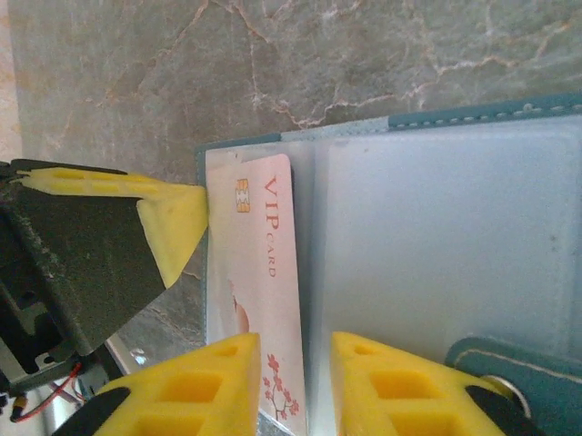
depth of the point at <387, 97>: 93 millimetres.
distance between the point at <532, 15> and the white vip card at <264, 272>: 96 millimetres.
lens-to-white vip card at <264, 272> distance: 119 millimetres.
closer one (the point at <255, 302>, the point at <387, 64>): The point at <387, 64>.
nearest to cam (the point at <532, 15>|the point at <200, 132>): The point at <532, 15>.
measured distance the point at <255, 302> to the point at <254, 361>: 40 millimetres.
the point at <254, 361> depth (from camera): 87 millimetres.
